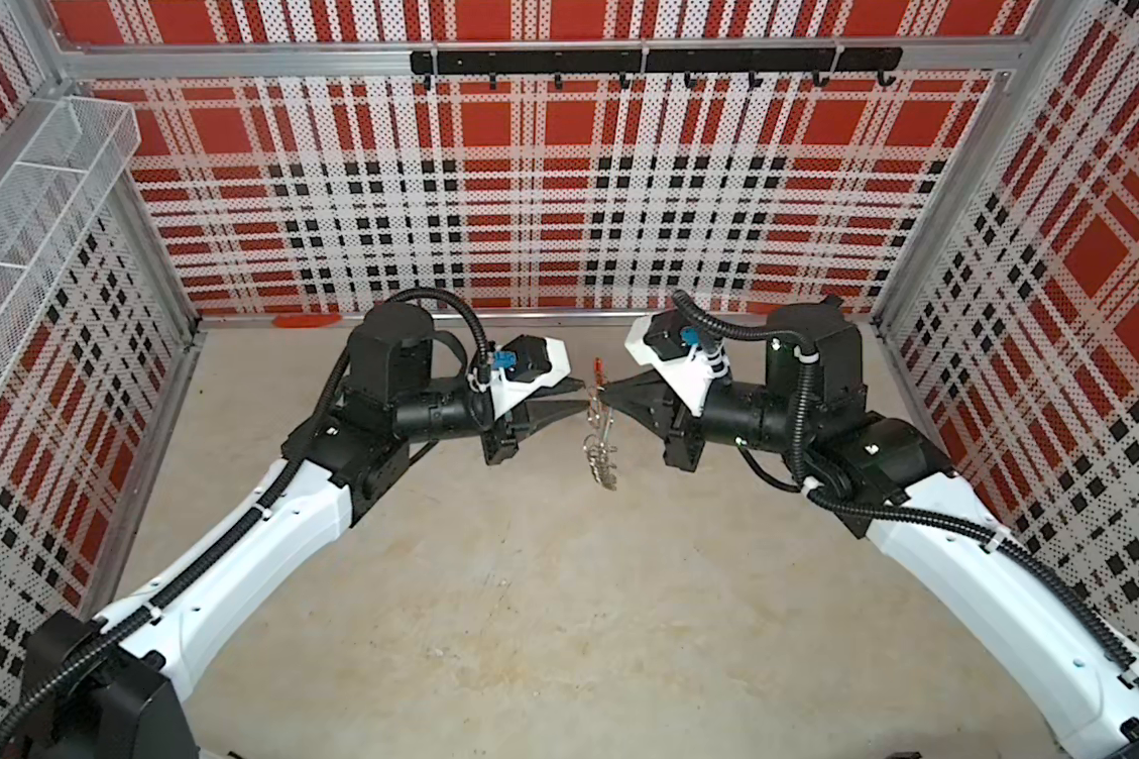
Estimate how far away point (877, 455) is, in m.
0.531
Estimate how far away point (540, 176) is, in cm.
109.9
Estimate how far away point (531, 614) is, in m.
0.915
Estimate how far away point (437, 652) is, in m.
0.884
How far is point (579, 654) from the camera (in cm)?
88.3
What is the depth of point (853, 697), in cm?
85.5
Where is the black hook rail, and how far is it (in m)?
(624, 64), 0.911 m
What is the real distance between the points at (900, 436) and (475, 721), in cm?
55.2
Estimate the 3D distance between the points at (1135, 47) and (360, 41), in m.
0.868
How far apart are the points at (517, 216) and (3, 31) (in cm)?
68.3
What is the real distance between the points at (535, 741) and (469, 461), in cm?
35.4
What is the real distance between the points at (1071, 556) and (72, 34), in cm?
136.7
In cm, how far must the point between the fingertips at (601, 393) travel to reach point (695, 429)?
10.5
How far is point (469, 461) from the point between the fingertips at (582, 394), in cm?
12.5
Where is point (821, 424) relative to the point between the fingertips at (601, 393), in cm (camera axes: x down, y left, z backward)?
2.3, -14.9, 14.4
